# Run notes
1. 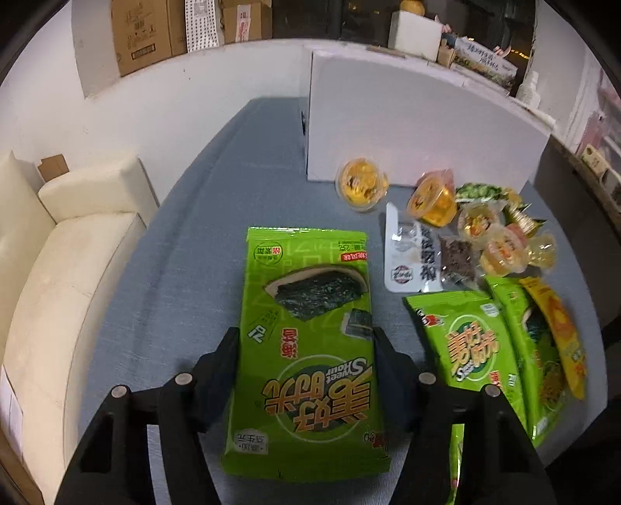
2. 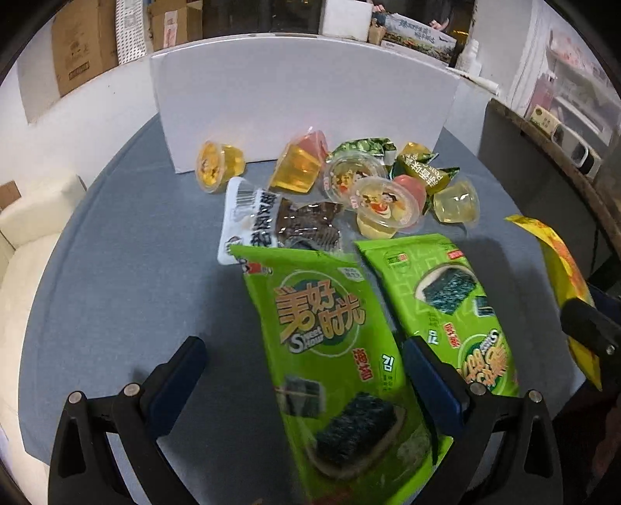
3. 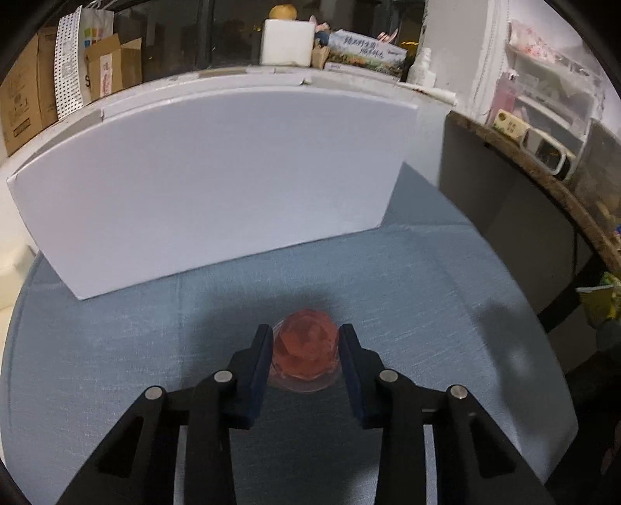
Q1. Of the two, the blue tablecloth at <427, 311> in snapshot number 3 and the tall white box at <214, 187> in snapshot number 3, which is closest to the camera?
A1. the tall white box

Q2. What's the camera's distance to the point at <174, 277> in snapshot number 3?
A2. 158 millimetres

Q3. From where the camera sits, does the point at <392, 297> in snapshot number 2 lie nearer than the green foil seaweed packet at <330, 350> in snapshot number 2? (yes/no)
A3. no

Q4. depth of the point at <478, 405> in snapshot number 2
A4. 53 millimetres

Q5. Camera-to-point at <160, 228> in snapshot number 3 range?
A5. 126 millimetres

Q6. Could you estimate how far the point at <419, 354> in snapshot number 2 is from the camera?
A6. 91 millimetres

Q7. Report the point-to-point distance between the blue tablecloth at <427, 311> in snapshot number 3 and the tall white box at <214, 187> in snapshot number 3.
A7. 168 millimetres

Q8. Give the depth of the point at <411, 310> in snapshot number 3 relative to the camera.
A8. 162 millimetres

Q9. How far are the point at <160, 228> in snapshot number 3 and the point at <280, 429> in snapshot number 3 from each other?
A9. 134 millimetres

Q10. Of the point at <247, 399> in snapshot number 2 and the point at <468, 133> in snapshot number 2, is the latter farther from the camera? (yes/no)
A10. yes

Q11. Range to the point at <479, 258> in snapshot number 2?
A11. 166 millimetres

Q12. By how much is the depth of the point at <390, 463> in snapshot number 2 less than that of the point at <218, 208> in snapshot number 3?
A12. 65 millimetres

